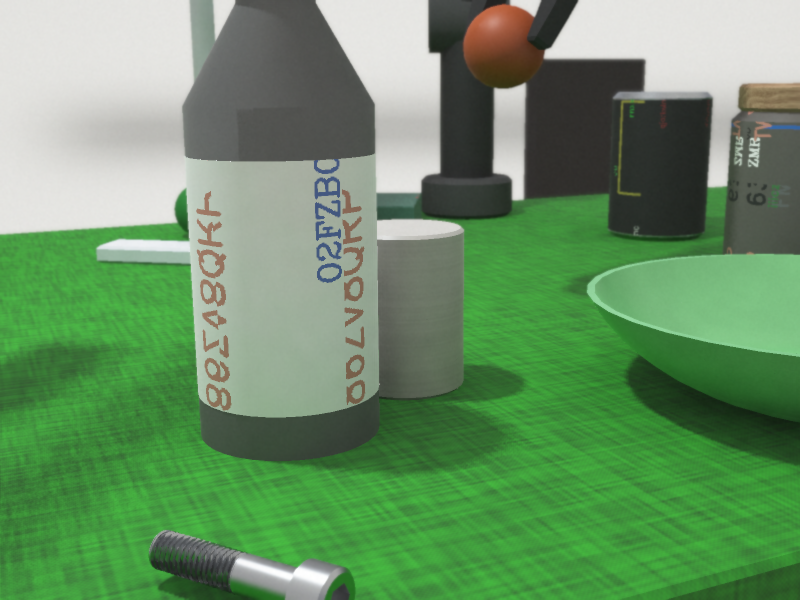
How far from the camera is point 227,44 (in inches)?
11.73

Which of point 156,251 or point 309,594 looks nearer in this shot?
point 309,594

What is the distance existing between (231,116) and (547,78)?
2.243 m

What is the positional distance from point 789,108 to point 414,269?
26.3cm

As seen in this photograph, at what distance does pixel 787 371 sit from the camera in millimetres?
296

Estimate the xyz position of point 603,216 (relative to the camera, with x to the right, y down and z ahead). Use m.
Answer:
(0.183, -0.075, 0.862)

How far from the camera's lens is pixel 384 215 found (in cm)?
72.3

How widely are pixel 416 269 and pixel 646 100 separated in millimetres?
410

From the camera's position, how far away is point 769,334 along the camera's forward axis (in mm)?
431

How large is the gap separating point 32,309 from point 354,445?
0.915ft

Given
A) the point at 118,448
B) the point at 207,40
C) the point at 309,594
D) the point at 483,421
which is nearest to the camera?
the point at 309,594

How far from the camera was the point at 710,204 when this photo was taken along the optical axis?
0.937 m

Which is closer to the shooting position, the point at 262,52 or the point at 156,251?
the point at 262,52

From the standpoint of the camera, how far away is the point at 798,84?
50.1 centimetres

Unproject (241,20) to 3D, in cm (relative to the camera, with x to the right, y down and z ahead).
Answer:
(-4.9, -8.7, 29.8)

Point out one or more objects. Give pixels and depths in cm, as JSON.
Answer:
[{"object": "bolt", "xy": [248, 571], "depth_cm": 21.9}, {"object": "cylinder", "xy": [420, 308], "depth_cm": 36.1}]

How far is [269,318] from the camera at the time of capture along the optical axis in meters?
0.301

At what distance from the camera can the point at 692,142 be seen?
70.7 centimetres
